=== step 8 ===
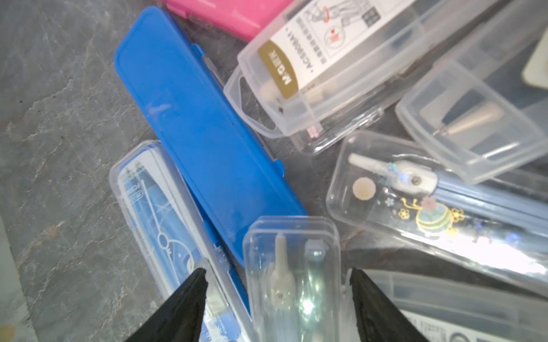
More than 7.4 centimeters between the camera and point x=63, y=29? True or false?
True
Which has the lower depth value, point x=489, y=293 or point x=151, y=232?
Between point x=489, y=293 and point x=151, y=232, the one closer to the camera is point x=489, y=293.
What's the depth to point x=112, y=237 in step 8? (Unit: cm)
Measured from the camera, point x=112, y=237 in step 8 is 15.8 centimeters away.
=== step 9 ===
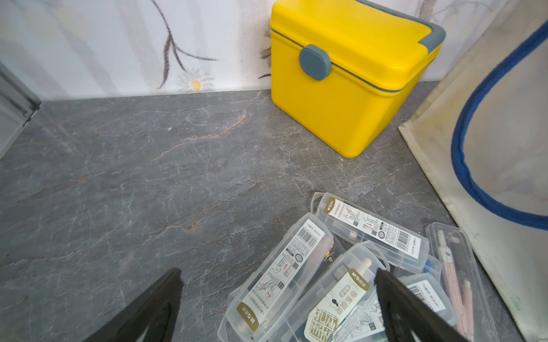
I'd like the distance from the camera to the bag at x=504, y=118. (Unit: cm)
In this image, the depth of the bag at x=504, y=118 is roughly 20.1 centimeters.
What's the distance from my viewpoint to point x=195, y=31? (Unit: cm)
The estimated depth of point x=195, y=31 from the camera is 34.3 centimeters.
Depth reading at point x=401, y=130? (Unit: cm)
The camera is separated from point x=401, y=130 by 34.7 centimeters.
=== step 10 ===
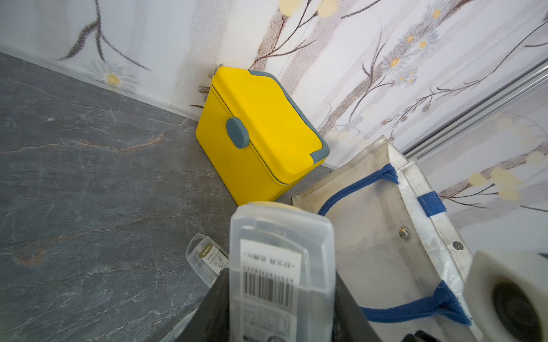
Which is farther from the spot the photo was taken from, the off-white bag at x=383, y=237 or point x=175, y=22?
Of the pair the off-white bag at x=383, y=237 and point x=175, y=22, the one farther out is point x=175, y=22.
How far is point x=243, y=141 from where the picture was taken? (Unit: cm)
Point x=243, y=141 appears at a camera distance of 28.2 centimeters.
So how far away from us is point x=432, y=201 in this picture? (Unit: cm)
The picture puts point x=432, y=201 at a depth of 34.5 centimeters.
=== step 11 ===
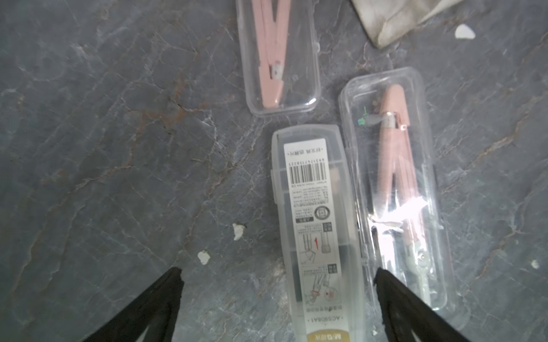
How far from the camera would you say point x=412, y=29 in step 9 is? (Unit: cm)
The picture puts point x=412, y=29 in step 9 at a depth of 23.0 centimeters.
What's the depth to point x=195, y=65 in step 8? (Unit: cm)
The z-distance from the camera to point x=195, y=65 in step 8 is 10.9 centimeters.
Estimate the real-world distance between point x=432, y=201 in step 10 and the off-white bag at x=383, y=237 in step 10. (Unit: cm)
The distance of point x=432, y=201 in step 10 from the off-white bag at x=383, y=237 in step 10 is about 18.2 centimeters.
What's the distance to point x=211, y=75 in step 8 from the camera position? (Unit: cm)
In camera coordinates, point x=211, y=75 in step 8 has a depth of 11.2 centimeters.
